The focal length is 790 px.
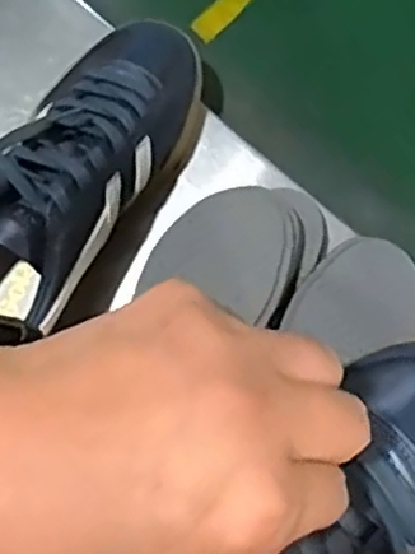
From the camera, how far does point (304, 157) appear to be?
569mm

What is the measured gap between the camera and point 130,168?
465mm

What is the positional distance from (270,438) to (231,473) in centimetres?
1.3

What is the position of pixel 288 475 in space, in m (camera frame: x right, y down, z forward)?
(0.020, 0.047, 0.201)

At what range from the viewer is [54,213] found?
427 millimetres

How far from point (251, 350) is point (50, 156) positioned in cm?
27.0

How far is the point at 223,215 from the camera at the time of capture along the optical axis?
0.475 meters

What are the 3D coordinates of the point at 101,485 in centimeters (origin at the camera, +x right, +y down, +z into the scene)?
(-2.4, 4.8, 19.7)

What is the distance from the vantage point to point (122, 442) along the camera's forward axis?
0.198m

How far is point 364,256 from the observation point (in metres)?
0.478

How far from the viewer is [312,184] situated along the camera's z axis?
0.557m

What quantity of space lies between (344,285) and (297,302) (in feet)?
0.098

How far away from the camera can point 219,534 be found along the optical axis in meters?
0.195

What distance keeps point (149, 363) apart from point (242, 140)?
0.377 m

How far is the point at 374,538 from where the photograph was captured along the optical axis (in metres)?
0.272

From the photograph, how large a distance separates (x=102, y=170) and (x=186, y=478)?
27.3cm

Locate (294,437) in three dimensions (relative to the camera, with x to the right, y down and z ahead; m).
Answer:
(0.023, 0.040, 0.210)
